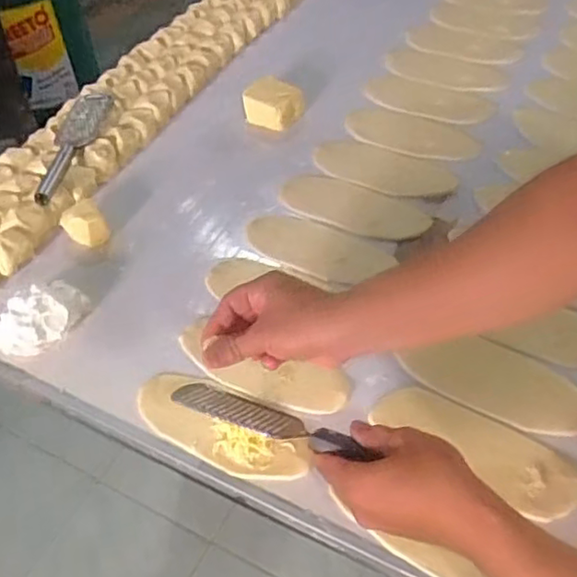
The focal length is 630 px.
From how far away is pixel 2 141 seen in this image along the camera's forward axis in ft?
7.461

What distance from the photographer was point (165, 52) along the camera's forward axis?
992 mm

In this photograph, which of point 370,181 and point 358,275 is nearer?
point 358,275

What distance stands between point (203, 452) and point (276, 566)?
0.814 meters

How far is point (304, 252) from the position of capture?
72.6 cm

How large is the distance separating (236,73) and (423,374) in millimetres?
599

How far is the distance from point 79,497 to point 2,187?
857mm

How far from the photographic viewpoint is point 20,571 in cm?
132.3

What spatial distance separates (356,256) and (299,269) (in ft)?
0.219

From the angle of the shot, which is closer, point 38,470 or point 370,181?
point 370,181

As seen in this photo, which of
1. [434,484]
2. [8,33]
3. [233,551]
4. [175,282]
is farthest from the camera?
[8,33]

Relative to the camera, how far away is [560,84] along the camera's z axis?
91.7cm

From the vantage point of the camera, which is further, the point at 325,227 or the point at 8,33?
the point at 8,33

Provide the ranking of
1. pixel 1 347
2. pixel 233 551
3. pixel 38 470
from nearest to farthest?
pixel 1 347 → pixel 233 551 → pixel 38 470

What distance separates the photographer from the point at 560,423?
0.571 meters

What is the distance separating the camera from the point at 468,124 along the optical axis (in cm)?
87.4

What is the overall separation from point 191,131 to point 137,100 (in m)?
0.084

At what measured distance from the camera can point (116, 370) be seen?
67.2 centimetres

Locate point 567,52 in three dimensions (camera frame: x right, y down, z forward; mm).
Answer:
(416, -352, 970)

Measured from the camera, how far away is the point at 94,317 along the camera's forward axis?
68.6 cm

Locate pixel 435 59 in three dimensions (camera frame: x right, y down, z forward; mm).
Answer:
(223, -346, 982)

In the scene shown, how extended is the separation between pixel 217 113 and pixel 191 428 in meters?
0.525

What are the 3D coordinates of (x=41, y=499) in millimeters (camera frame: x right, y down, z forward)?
(-560, 479, 1414)
